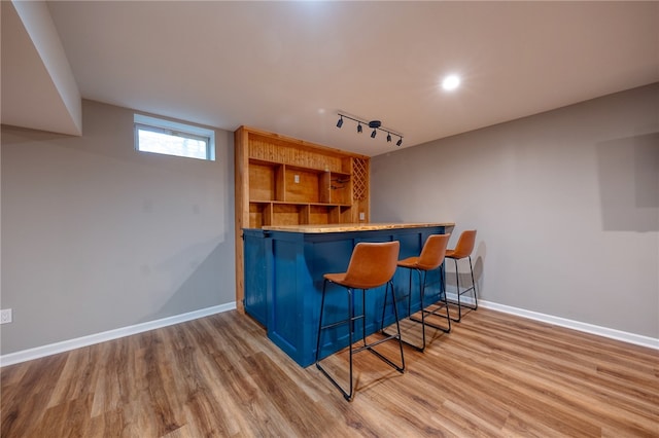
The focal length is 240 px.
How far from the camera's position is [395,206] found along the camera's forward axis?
402 cm

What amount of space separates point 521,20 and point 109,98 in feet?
10.6

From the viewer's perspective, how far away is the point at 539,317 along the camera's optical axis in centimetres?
264

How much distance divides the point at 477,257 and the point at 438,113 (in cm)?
186

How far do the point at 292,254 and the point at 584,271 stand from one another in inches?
112

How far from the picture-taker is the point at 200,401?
5.00ft

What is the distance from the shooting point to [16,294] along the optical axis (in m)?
1.96

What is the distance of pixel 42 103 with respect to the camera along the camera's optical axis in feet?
5.28

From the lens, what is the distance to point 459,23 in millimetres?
1417

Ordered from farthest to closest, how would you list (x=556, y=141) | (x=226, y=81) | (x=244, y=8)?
(x=556, y=141) → (x=226, y=81) → (x=244, y=8)

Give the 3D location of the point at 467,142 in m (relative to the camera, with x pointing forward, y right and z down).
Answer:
(3.17, 1.81, -1.00)

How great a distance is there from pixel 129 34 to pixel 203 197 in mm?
1655

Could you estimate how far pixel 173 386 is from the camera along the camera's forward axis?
5.46 ft

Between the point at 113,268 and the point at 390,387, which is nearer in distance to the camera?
the point at 390,387

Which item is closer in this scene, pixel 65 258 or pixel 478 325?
pixel 65 258

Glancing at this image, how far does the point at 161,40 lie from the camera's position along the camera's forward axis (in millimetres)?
1534

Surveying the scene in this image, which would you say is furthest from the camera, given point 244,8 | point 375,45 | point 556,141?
point 556,141

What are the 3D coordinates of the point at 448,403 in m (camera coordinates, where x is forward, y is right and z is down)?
(1.49, 0.73, 1.14)

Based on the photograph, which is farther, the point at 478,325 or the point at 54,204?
the point at 478,325

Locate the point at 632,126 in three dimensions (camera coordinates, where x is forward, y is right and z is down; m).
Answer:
(2.16, 2.70, -0.82)

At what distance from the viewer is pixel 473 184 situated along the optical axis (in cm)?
315

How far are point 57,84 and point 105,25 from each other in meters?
0.47

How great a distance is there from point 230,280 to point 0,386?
1750 millimetres
